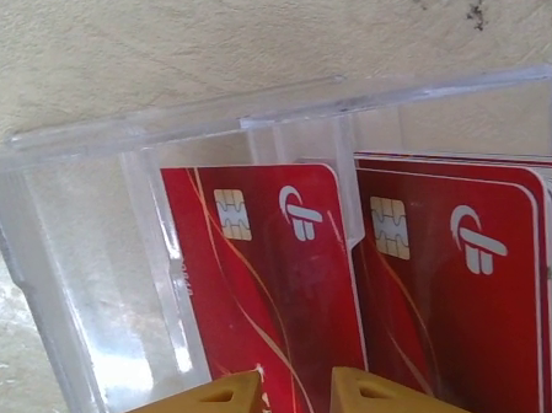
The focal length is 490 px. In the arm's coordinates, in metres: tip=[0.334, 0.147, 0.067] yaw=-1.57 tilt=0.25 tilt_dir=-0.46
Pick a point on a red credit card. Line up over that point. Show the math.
Red credit card: pixel (261, 229)
Going straight down, the gripper lands at: (296, 380)
Offset right in the image ≈ -0.006 m
Offset up in the image ≈ 0.032 m
Image right, in the arm's axes = (cos(yaw), sin(yaw)) = (cos(-1.57), sin(-1.57)) = (0.001, -1.000)
Image up, in the arm's axes = (-sin(yaw), cos(yaw)) = (1.000, 0.001)
Move = offset right × image right + offset up × image up = -0.006 × (0.001, -1.000) + 0.032 × (1.000, 0.001) = (0.032, 0.006) m
Target = tip + move = (0.334, 0.147) + (0.032, 0.006) = (0.366, 0.153) m
Length of the move = √(0.032² + 0.006²) = 0.033 m
Lined up to begin with (within 0.02 m)? 0.033 ≥ 0.02, so no
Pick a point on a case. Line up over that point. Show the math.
Case: pixel (71, 194)
Going straight down, the gripper lands at: (296, 380)
Offset right in the image ≈ -0.057 m
Offset up in the image ≈ 0.029 m
Image right, in the arm's axes = (cos(yaw), sin(yaw)) = (cos(-1.57), sin(-1.57)) = (0.001, -1.000)
Image up, in the arm's axes = (-sin(yaw), cos(yaw)) = (1.000, 0.001)
Move = offset right × image right + offset up × image up = -0.057 × (0.001, -1.000) + 0.029 × (1.000, 0.001) = (0.029, 0.057) m
Target = tip + move = (0.334, 0.147) + (0.029, 0.057) = (0.363, 0.204) m
Length of the move = √(0.029² + 0.057²) = 0.064 m
Lined up to begin with (within 0.02 m)? 0.064 ≥ 0.02, so no
